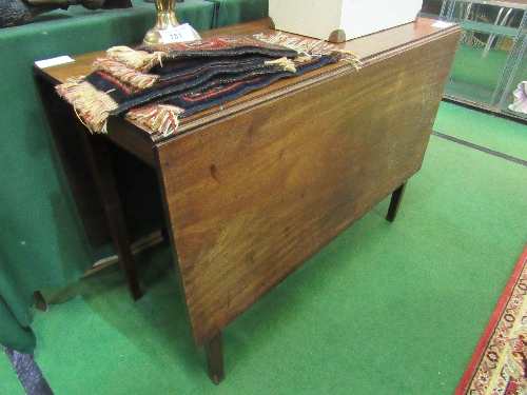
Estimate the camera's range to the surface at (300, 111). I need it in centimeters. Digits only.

136.0

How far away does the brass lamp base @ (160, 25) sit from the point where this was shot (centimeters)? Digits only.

152.1

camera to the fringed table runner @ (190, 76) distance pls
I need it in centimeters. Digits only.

121.9

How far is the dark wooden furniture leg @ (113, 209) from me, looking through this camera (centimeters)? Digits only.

167.5

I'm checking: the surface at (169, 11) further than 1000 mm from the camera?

Yes.

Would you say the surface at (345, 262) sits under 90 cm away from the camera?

No.

